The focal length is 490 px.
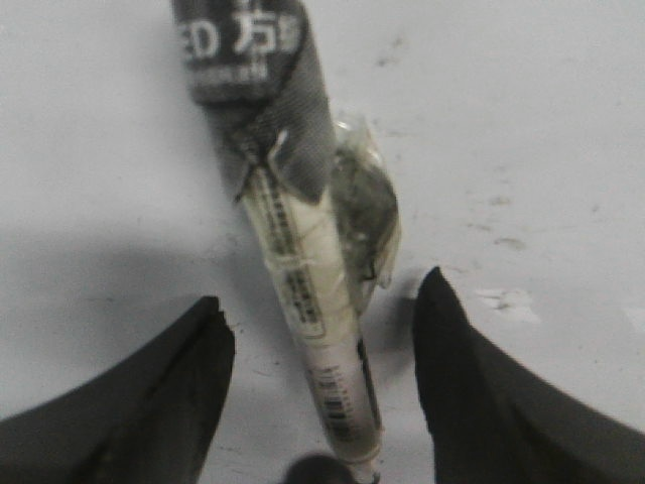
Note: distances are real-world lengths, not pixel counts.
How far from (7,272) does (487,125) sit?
0.442ft

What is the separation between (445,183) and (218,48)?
60 millimetres

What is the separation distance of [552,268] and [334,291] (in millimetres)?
58

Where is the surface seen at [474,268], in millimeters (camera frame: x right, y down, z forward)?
(38, 12, 123)

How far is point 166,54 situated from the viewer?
10.6 cm

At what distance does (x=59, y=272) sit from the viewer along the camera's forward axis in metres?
0.140

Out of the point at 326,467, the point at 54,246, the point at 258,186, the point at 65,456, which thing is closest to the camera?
the point at 65,456

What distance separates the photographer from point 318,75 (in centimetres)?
8.8

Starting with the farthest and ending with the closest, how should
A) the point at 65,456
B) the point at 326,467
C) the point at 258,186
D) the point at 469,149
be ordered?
the point at 326,467
the point at 469,149
the point at 258,186
the point at 65,456

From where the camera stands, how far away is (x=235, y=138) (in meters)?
0.084

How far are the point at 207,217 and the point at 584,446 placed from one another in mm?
92

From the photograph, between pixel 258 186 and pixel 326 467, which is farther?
pixel 326 467

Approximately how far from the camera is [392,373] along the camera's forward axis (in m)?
0.142

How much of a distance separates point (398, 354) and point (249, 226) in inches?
2.17

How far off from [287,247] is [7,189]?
0.083m

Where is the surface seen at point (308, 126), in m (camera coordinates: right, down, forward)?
(-0.003, -0.016, 0.086)

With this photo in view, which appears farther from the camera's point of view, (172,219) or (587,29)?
(172,219)

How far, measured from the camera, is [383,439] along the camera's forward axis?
0.155m

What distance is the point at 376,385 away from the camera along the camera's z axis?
0.144 m

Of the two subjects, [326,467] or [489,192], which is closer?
[489,192]

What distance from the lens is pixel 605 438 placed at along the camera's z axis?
66 millimetres

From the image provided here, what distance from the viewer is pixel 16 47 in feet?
0.356

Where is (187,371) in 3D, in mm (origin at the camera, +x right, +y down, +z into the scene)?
(-26, 29, 95)
